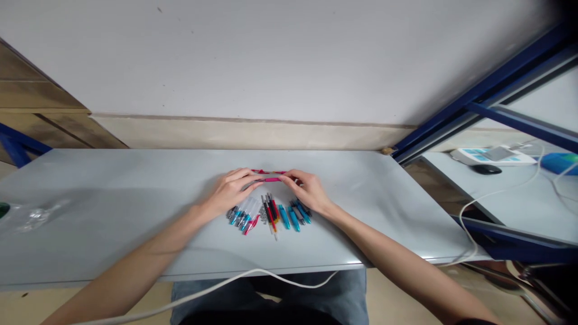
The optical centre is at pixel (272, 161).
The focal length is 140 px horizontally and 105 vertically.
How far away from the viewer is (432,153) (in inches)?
22.27

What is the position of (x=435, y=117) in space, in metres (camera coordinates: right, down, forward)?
(0.443, -0.160, 0.390)

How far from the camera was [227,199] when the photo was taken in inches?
10.77

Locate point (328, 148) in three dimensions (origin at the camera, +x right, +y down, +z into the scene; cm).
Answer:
(19.2, -6.1, 49.4)

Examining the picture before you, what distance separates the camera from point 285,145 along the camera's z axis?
1.550 feet

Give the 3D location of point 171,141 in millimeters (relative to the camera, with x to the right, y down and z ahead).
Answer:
(-307, -81, 437)

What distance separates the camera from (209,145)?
44.8 cm

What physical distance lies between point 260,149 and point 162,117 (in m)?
0.288

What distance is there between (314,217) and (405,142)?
0.440 metres

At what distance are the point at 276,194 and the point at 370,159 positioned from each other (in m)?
0.351

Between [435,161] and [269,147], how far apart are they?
65.3 cm

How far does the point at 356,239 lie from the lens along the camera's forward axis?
0.264m

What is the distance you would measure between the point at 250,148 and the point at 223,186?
23.1 cm

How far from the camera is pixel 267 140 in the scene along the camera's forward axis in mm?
449

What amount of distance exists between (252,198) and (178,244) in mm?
168

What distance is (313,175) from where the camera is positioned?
0.296m

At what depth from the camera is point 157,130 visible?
1.338 ft

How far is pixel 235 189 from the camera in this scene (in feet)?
0.896
